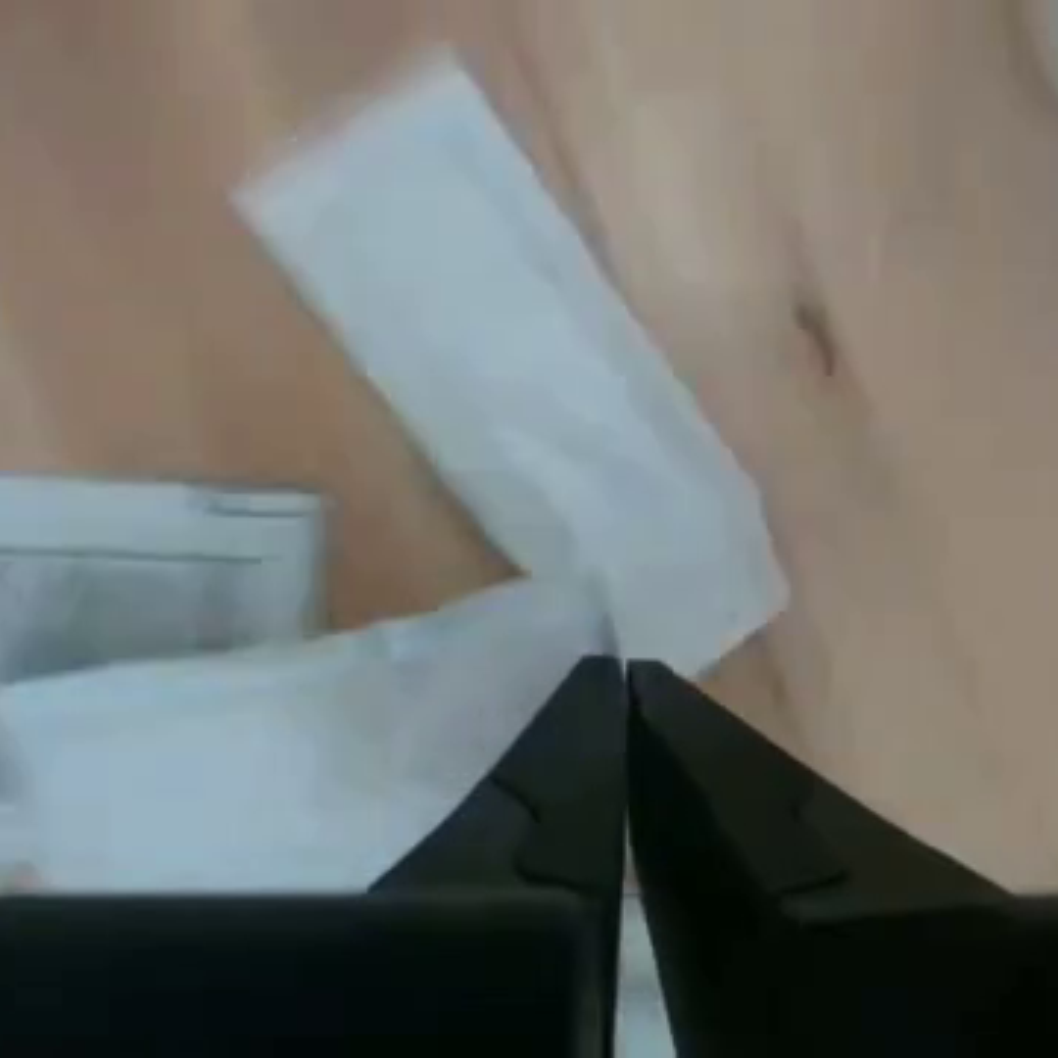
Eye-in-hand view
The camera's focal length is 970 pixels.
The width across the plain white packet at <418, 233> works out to 3.4 cm.
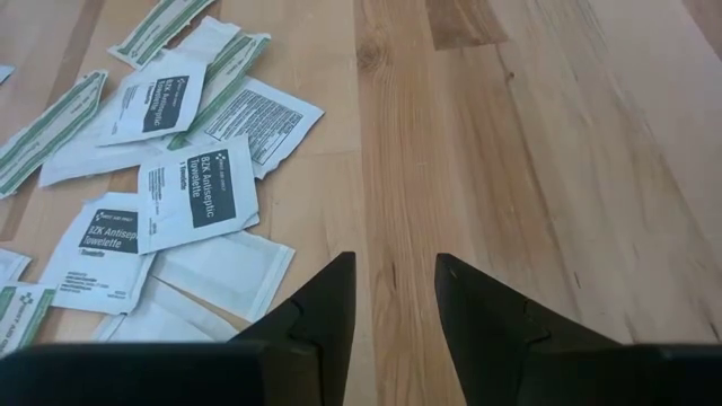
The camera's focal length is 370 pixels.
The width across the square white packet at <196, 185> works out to 5.7 cm.
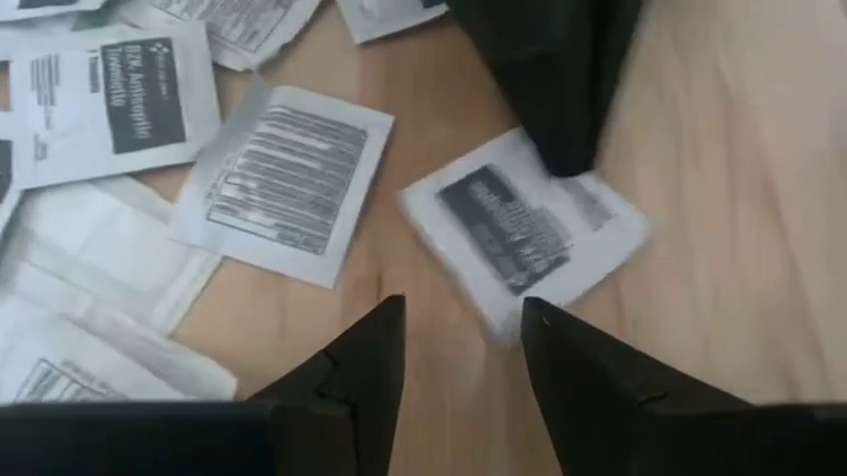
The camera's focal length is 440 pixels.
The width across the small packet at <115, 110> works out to 5.5 cm.
